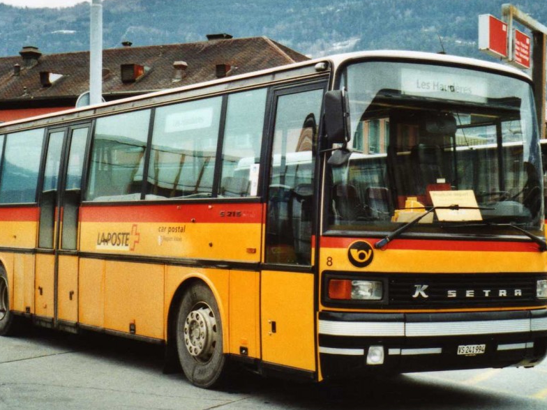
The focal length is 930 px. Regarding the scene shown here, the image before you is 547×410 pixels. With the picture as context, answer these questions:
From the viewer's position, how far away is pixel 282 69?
8.33m

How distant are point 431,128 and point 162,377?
397cm

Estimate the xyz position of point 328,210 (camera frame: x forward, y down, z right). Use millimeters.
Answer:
(7332, 47, 433)

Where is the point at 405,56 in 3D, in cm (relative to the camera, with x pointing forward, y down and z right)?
(763, -123, 109)

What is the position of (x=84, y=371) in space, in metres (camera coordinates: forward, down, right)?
(10.04, 1.80, -2.03)

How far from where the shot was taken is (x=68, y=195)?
11.7m

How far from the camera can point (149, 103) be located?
33.9 feet

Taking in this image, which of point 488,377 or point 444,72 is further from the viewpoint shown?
point 488,377

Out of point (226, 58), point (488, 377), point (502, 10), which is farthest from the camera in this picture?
point (226, 58)

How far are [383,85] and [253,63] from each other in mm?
44412

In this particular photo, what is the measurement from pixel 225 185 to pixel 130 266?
2.01 meters

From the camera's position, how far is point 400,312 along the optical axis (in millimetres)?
7266

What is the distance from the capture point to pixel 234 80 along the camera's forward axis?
8.96m

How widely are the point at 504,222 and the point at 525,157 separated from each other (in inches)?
28.3

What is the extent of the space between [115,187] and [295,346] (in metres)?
3.98

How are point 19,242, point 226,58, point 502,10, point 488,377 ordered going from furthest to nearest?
1. point 226,58
2. point 502,10
3. point 19,242
4. point 488,377

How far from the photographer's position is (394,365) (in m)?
7.25

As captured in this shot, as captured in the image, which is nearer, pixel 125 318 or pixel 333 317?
pixel 333 317

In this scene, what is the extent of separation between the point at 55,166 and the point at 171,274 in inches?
140

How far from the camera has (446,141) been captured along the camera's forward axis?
7.65 metres

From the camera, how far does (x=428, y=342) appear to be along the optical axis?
7309 mm

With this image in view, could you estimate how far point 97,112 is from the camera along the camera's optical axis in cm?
1154

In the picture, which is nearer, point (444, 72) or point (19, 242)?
point (444, 72)
